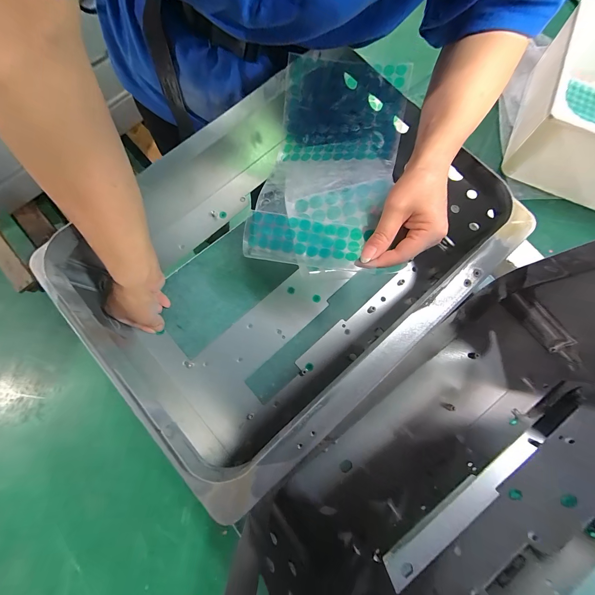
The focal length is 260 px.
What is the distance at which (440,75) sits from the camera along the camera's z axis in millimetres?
265

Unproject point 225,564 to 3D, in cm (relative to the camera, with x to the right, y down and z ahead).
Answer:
(-25.5, 93.9, 92.0)

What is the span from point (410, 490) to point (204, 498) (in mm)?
243

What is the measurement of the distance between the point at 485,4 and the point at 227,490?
492mm

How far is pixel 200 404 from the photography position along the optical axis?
1.155 feet

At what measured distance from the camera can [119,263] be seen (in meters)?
0.263

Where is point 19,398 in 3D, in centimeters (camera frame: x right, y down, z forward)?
(-114.8, 41.8, 108.0)

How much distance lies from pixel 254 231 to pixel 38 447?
54.56 inches

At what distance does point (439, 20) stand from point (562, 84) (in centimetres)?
20.3

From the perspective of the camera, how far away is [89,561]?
0.954 metres

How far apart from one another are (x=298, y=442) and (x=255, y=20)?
0.361 metres

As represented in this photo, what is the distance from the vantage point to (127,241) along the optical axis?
0.262 m

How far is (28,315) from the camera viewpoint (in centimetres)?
113.4

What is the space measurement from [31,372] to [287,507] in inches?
50.66

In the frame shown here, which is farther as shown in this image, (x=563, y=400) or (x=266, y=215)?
(x=563, y=400)

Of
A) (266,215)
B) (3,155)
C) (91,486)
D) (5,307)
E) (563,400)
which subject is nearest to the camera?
(266,215)

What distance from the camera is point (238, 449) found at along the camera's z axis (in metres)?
0.347

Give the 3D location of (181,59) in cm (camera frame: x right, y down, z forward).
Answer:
(-13.9, -28.3, 31.1)

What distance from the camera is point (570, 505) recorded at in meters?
0.217

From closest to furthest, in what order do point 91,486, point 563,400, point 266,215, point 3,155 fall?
point 266,215 < point 563,400 < point 3,155 < point 91,486

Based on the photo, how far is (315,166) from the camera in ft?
1.003

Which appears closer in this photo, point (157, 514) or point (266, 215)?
point (266, 215)

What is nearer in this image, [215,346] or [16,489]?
[215,346]
